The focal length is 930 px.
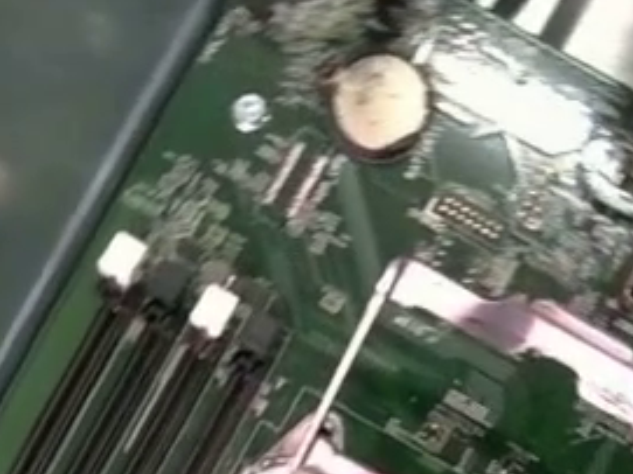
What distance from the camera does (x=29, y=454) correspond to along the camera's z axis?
0.19 m

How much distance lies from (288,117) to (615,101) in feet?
0.23

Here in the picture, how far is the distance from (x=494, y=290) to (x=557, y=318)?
1.5 cm

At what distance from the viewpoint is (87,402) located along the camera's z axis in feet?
0.64

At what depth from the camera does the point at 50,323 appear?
19.9 centimetres

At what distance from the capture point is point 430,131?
20.0 centimetres

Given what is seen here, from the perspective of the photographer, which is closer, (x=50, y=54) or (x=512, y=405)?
(x=50, y=54)

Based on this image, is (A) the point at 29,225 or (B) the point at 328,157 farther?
(B) the point at 328,157

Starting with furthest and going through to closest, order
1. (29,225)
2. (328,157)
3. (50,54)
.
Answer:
1. (328,157)
2. (29,225)
3. (50,54)

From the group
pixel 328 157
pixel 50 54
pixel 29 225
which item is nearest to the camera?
pixel 50 54

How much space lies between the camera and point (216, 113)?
0.670 ft

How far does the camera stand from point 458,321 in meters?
0.19

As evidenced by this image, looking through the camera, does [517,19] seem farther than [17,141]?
Yes

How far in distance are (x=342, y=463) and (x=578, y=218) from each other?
72 mm

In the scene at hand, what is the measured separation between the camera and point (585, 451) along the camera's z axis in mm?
187

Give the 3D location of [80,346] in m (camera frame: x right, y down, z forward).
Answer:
(-0.048, 0.023, 0.193)

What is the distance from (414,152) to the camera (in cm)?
20.0

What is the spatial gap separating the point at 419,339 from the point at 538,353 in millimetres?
25

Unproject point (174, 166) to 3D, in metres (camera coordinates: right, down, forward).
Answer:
(-0.030, -0.014, 0.203)

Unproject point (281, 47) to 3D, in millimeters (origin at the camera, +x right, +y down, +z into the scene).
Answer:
(-7, -40, 205)

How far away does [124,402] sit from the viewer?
19.1 centimetres

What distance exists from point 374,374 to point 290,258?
0.100 ft

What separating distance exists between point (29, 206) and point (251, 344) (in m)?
0.05
